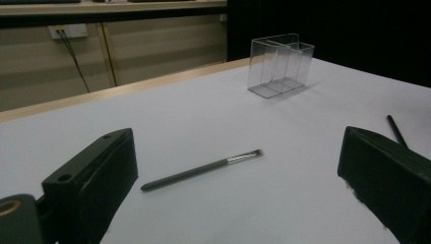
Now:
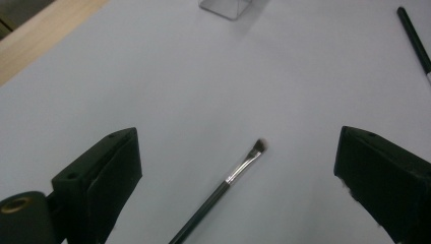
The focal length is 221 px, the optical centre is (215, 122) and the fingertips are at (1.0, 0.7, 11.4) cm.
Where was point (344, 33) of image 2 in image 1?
[342, 118]
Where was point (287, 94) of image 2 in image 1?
[288, 135]
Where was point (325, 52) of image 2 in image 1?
[324, 123]
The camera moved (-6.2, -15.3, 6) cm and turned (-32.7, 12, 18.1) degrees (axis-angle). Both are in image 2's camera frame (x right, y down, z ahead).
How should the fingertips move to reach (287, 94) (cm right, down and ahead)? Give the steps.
Same point in image 1: (288, 135)
Lens distortion: small
Corrected for the turn = (288, 135) rotated by (32.7, -12, -18.1) degrees = (225, -18)
Shift in y = -18 - 94 = -112 px
Pixels from centre = -18 - 122 = -140 px
Depth = (focal length × move down - pixels from centre × move ahead) / shift = (221 × (-15.3) - (-140) × 6) / (-112) = (-3381.3 - (-840)) / (-112) = -2541.3 / (-112) = 22.7 cm
Right of the camera = (x - centre x) × depth / focal length = (287 - 215) × 22.7 / 221 = 7.4 cm
Down from the camera = (y - centre y) × depth / focal length = (94 - 122) × 22.7 / 221 = -2.9 cm
Offset = (right, down, depth) - fingertips = (7.4, -2.9, 22.7) - (1.0, 0.7, 11.4) = (6.4, -3.6, 11.3) cm
Would the fingertips close on that exact spot? no
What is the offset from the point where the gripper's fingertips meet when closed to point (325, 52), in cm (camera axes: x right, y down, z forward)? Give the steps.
Same point in image 1: (324, 123)
Lens distortion: small
Corrected for the turn = (324, 123) rotated by (32.7, -12, -18.1) degrees = (260, -45)
Shift in y = -45 - 52 = -97 px
Pixels from centre = -45 - 122 = -167 px
Depth = (focal length × move down - pixels from centre × move ahead) / shift = (221 × (-15.3) - (-167) × 6) / (-97) = (-3381.3 - (-1002)) / (-97) = -2379.3 / (-97) = 24.5 cm
Right of the camera = (x - centre x) × depth / focal length = (325 - 215) × 24.5 / 221 = 12.2 cm
Down from the camera = (y - centre y) × depth / focal length = (52 - 122) × 24.5 / 221 = -7.8 cm
Offset = (right, down, depth) - fingertips = (12.2, -7.8, 24.5) - (1.0, 0.7, 11.4) = (11.2, -8.5, 13.1) cm
Would the fingertips close on that exact spot? no
